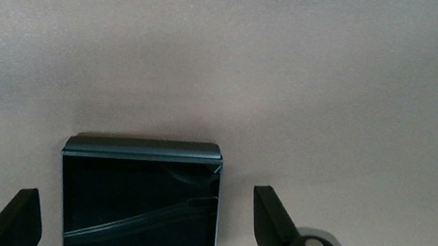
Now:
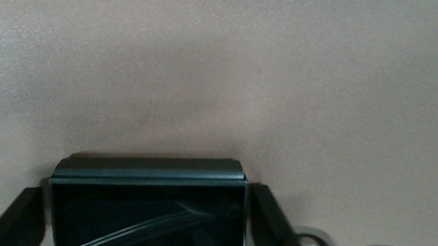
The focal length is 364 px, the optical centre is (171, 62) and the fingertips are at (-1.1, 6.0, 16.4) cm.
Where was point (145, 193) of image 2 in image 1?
[139, 166]
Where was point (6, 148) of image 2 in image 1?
[23, 125]
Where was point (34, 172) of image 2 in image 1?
[46, 146]
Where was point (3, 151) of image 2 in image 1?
[20, 128]
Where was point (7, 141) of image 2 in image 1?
[24, 119]
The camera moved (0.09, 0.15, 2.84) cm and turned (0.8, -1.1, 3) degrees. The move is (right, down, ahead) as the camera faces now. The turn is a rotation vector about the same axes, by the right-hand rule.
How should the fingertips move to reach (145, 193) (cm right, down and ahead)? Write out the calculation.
Match in image 1: (139, 166)
Lens distortion: small
Without the rotation = (139, 166) rotated by (-0.8, 1.1, -3) degrees = (152, 173)
Parallax in y = 173 - 193 = -20 px
Pixels from centre = 173 - 62 = 111 px
Depth = (focal length * move down - pixels from centre * move ahead) / parallax = (364 * 0.15 - 111 * 2.84) / (-20) = (54.6 - 315.24) / (-20) = -260.64 / (-20) = 13.0 cm
Right of the camera = (x - centre x) * depth / focal length = (145 - 171) * 13.0 / 364 = -0.9 cm
Down from the camera = (y - centre y) * depth / focal length = (193 - 62) * 13.0 / 364 = 4.7 cm
Offset = (right, down, depth) - fingertips = (-0.9, 4.7, 13.0) - (-1.1, 6.0, 16.4) = (0.2, -1.3, -3.4) cm
Between the fingers? maybe
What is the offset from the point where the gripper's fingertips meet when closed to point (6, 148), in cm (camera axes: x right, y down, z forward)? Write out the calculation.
Match in image 1: (23, 125)
Lens distortion: small
Without the rotation = (23, 125) rotated by (-0.8, 1.1, -3) degrees = (34, 137)
Parallax in x = 34 - 6 = 28 px
Pixels from centre = 34 - 171 = -137 px
Depth = (focal length * move right - pixels from centre * move ahead) / parallax = (364 * 0.09 - (-137) * 2.84) / 28 = (32.76 - (-389.08)) / 28 = 421.84 / 28 = 15.1 cm
Right of the camera = (x - centre x) * depth / focal length = (6 - 171) * 15.1 / 364 = -6.8 cm
Down from the camera = (y - centre y) * depth / focal length = (148 - 62) * 15.1 / 364 = 3.6 cm
Offset = (right, down, depth) - fingertips = (-6.8, 3.6, 15.1) - (-1.1, 6.0, 16.4) = (-5.7, -2.4, -1.3) cm
Between the fingers? no
